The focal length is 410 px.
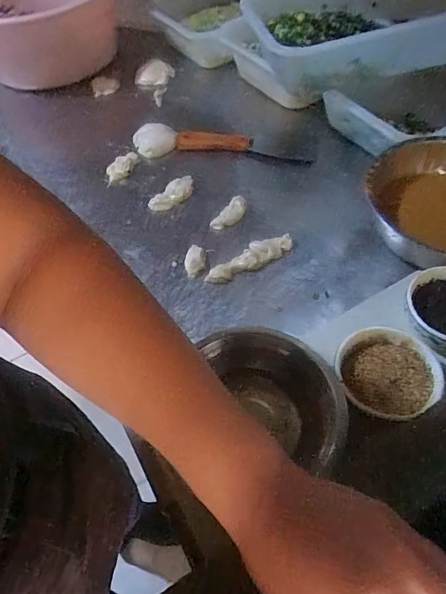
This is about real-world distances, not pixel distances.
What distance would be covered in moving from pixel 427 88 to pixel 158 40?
630mm

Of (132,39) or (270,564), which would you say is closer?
(270,564)

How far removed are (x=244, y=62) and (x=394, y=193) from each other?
0.409 meters

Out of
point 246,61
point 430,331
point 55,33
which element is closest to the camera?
point 430,331

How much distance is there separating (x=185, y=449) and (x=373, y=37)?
21.72 inches

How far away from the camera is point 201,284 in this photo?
1.760 ft

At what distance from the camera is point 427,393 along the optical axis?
1.252 feet

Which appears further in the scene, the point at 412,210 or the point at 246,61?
the point at 246,61

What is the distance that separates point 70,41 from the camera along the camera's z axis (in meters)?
0.989

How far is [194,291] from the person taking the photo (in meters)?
0.538

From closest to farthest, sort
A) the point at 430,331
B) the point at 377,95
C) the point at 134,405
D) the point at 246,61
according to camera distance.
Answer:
the point at 134,405 → the point at 430,331 → the point at 377,95 → the point at 246,61

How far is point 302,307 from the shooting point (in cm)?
50.4

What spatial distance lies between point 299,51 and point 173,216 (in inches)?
11.37

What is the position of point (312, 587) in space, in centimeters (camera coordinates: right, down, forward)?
(4.4, 14.4, 20.5)

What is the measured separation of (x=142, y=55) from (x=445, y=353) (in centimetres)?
103.3

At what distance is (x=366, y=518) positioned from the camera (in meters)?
0.214

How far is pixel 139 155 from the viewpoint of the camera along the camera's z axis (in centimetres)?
72.5

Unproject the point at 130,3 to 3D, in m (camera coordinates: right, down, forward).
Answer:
(-0.214, -0.684, 0.961)

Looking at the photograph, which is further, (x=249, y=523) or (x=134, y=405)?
(x=134, y=405)

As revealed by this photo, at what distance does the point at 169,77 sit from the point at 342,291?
0.696 meters

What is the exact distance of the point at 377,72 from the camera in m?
0.617

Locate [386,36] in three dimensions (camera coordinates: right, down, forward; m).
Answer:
(0.211, -0.337, 0.535)

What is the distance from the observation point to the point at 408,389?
0.391m
